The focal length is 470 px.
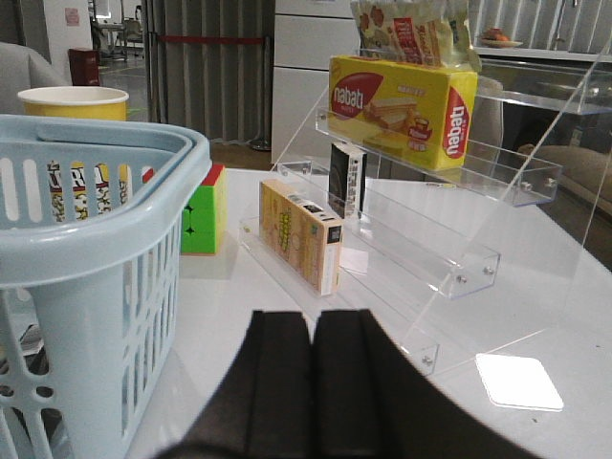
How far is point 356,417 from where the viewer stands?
0.079 metres

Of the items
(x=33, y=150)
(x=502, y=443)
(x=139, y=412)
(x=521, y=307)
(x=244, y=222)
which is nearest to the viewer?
(x=502, y=443)

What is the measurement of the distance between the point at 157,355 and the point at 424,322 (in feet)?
0.850

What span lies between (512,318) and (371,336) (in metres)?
0.445

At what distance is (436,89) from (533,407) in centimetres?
27.9

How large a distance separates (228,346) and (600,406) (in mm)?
309

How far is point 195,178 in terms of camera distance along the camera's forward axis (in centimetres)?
30.3

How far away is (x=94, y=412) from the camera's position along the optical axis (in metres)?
0.259

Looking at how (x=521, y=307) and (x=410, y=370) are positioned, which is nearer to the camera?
(x=410, y=370)

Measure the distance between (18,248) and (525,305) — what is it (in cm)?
48.9

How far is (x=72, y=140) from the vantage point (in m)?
0.381

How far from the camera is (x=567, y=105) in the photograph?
367mm

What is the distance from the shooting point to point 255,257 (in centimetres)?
57.8

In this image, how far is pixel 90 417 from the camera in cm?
25.8

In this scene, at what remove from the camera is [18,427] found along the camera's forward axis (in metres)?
0.253

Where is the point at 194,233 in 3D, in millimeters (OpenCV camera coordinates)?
(-131, 19, 567)

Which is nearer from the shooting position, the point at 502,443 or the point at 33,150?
the point at 502,443

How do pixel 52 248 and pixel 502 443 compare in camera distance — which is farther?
pixel 52 248

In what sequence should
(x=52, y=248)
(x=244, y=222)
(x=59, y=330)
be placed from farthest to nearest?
1. (x=244, y=222)
2. (x=59, y=330)
3. (x=52, y=248)

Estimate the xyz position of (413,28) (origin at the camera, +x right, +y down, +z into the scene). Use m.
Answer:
(0.114, -0.196, 0.489)

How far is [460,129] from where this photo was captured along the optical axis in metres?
0.444

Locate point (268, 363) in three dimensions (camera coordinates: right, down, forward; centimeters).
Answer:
(-0.7, 2.8, 9.1)

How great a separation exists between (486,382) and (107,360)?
302 mm
